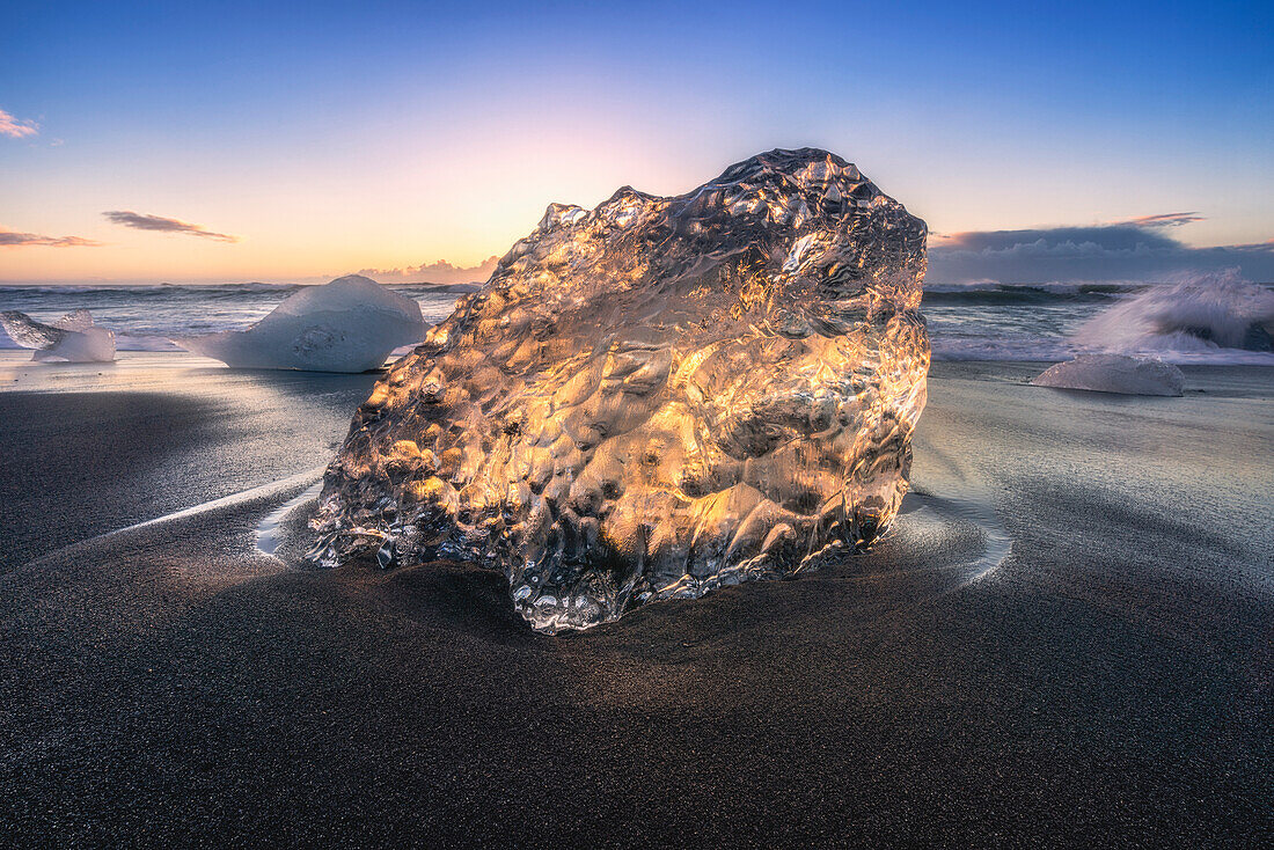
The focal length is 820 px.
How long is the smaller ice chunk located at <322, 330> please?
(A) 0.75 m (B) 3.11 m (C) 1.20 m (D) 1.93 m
C

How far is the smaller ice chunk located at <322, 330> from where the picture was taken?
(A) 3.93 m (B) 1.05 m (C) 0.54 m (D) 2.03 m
A

